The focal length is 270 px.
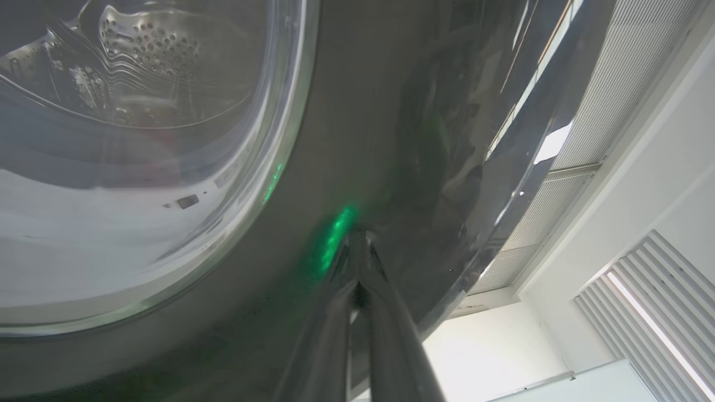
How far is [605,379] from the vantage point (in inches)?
45.58

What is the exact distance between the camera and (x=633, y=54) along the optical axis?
1.29m

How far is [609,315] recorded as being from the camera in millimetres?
1931
